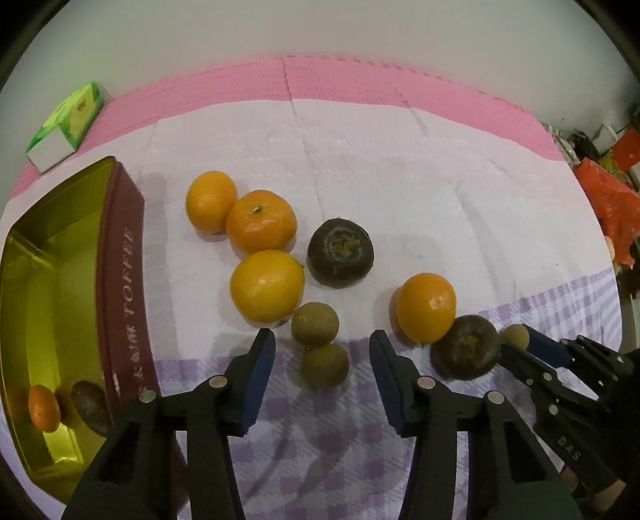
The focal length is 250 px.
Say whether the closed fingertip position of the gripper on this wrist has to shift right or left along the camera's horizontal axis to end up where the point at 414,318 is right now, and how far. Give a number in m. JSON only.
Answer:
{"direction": "right", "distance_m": 0.049}

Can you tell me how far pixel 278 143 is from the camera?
18.4 cm

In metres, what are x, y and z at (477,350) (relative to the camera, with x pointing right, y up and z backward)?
(0.088, -0.045, -0.112)

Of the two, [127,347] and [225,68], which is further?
[225,68]

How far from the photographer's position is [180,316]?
128mm

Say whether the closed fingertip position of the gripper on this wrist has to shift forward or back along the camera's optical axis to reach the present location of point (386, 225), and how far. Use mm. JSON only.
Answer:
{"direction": "forward", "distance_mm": 35}

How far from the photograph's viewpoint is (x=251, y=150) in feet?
0.586

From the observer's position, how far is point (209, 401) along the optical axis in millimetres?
65

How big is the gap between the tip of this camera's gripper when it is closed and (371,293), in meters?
0.041

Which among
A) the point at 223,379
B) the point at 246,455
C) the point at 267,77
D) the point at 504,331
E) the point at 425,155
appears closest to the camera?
the point at 223,379

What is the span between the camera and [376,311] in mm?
142

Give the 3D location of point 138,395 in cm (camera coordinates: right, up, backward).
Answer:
(-9.3, -6.4, -8.8)

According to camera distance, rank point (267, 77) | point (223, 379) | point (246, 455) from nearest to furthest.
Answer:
point (223, 379) → point (246, 455) → point (267, 77)

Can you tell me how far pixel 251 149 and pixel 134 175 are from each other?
11.1 centimetres

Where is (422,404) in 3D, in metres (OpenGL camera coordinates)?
(0.034, -0.044, -0.068)

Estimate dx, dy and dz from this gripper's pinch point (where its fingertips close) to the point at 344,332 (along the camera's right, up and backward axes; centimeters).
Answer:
(1.4, 0.0, -0.5)

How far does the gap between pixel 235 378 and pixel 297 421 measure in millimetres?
58

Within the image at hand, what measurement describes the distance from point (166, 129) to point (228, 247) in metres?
0.167

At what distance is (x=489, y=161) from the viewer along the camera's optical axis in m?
0.219

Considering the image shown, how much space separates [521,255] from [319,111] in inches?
9.54

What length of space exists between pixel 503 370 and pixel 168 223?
26.9 centimetres

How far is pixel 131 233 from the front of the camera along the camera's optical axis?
0.414 feet

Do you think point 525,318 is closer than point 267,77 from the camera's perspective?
Yes

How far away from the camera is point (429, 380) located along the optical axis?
7.6 centimetres

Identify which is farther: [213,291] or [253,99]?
[253,99]

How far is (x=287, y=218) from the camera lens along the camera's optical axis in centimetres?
12.9

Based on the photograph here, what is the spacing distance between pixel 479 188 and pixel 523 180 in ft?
0.388
